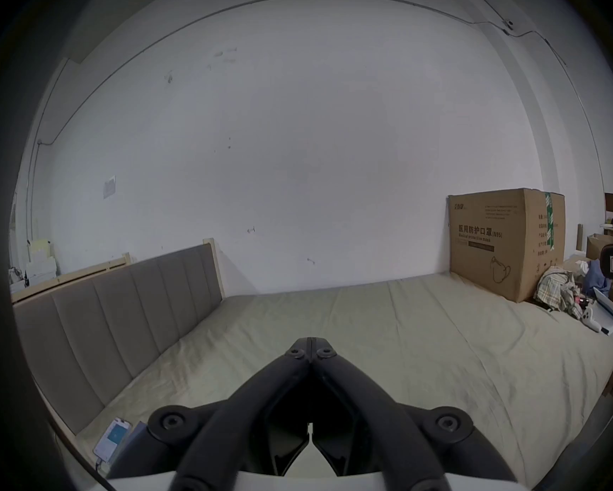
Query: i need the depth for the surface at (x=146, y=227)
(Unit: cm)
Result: 121.7
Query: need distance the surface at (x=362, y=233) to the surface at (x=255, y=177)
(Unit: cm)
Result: 71.9
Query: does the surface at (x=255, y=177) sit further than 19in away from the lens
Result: Yep
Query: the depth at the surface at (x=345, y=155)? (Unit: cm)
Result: 108.8
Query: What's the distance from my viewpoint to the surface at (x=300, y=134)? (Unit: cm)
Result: 108.6
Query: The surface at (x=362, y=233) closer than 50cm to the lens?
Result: Nope
